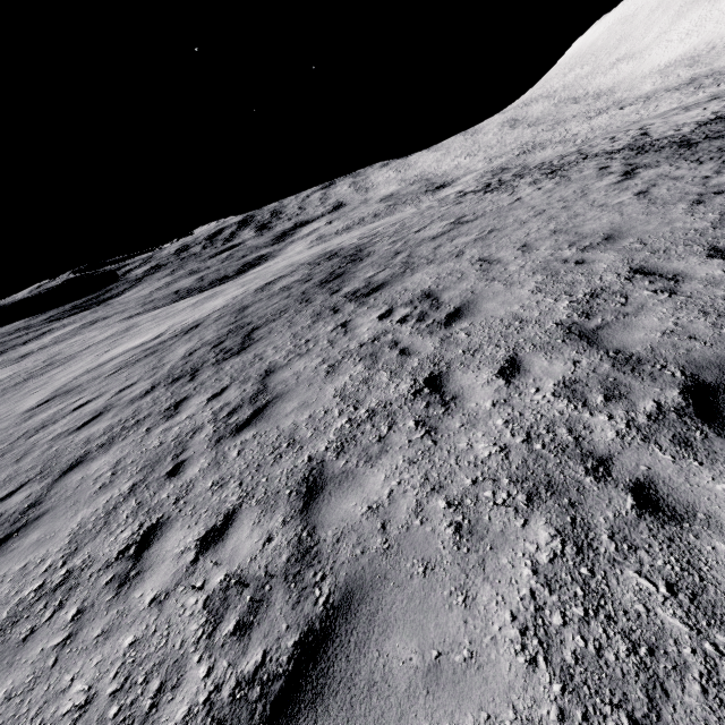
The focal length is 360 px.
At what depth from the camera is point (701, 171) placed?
32.8 feet

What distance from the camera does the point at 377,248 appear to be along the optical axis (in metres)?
17.3

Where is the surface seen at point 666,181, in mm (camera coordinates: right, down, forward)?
(8627, -5125, 10281)

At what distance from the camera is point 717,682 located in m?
1.87

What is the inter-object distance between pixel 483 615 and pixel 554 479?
1318 millimetres

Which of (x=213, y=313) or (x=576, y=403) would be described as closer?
(x=576, y=403)

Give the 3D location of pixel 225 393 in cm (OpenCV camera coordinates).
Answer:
(-285, 65, 757)

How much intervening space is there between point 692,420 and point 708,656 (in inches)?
78.1

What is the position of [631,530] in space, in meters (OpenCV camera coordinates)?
(1.94, 1.22, 2.62)

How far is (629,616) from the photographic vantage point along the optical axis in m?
2.21

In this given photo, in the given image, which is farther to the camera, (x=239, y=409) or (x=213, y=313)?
(x=213, y=313)

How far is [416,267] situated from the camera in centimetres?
1135

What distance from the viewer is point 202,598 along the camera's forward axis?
3.34 m

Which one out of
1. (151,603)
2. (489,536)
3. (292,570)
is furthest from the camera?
(151,603)

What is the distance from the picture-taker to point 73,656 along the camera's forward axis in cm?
328

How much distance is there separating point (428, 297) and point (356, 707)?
7.38 meters

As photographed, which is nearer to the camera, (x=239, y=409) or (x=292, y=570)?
(x=292, y=570)

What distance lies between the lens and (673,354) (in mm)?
4059

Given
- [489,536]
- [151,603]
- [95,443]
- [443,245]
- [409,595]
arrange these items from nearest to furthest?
[409,595]
[489,536]
[151,603]
[95,443]
[443,245]

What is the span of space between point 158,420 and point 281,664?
20.4 ft

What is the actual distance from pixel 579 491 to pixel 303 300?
10937 millimetres

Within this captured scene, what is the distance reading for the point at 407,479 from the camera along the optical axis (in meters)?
3.76

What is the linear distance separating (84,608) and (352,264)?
14.1 meters
